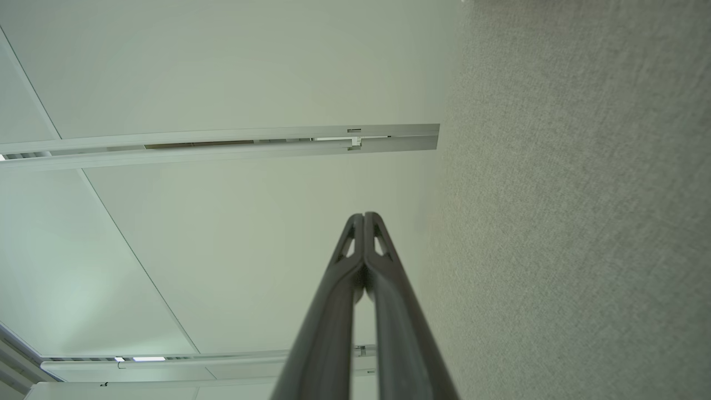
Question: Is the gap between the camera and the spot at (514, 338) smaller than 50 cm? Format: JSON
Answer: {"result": true}

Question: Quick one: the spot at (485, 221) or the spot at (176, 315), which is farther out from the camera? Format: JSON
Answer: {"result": "spot at (176, 315)"}

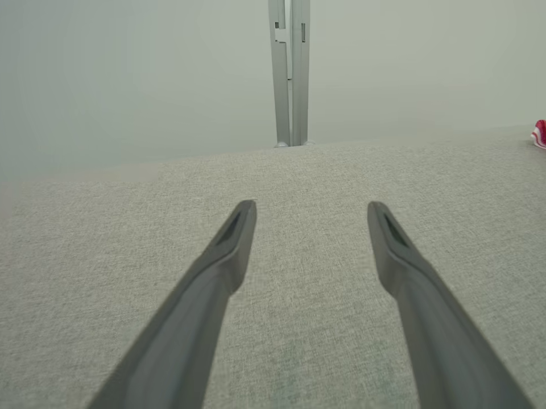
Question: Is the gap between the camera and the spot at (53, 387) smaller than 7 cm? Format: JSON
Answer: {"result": false}

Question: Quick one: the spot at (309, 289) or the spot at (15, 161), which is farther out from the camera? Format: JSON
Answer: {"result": "spot at (15, 161)"}

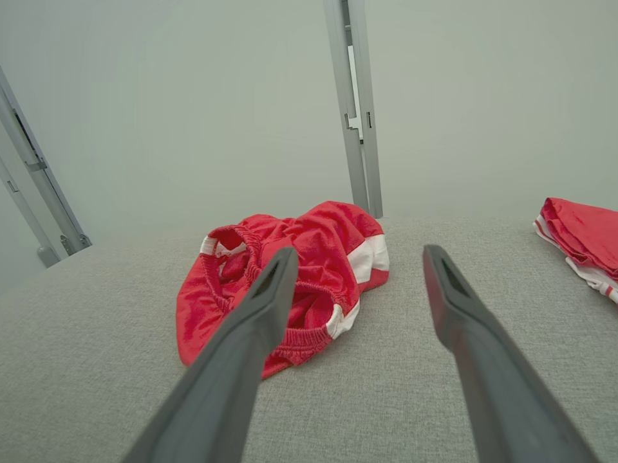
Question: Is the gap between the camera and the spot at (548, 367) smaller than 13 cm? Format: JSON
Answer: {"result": false}

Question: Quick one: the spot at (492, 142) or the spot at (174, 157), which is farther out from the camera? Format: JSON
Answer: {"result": "spot at (174, 157)"}

